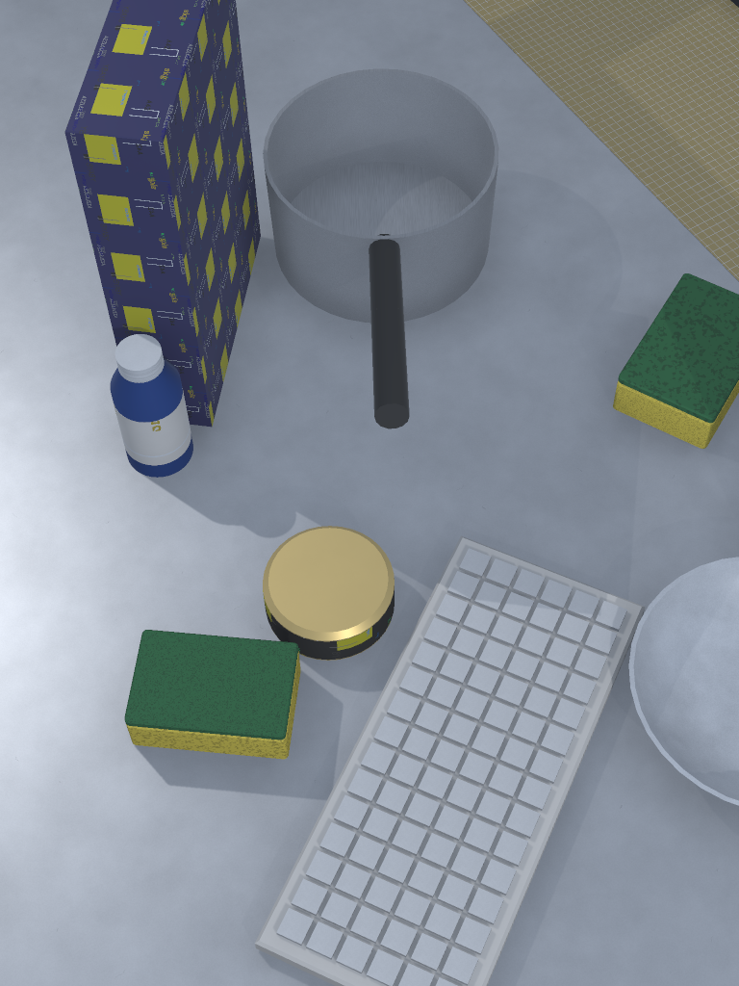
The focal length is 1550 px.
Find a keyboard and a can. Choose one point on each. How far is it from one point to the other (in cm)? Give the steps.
Keyboard: at (454, 779), depth ≈ 94.4 cm
Can: at (329, 592), depth ≈ 99.1 cm
Difference across the image ≈ 13.5 cm
Depth difference = 99.1 - 94.4 = 4.7 cm
Total distance = √(difference across the image² + depth difference²) = √(13.5² + 4.7²) = 14.3 cm
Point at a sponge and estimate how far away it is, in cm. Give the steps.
Position in the image: (214, 694)
Edges: (131, 686), (296, 701)
Span in pixels = √((296 - 131)² + (701 - 686)²) = 166 px
Real span ≈ 10.2 cm
Distance = focal length × real span / span in pixels = 1550 × 10.2 / 166 = 95.2 cm
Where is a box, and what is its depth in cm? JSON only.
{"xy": [170, 182], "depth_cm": 90.1}
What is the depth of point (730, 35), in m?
2.33
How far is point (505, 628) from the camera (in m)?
1.00
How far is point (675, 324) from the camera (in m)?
1.10
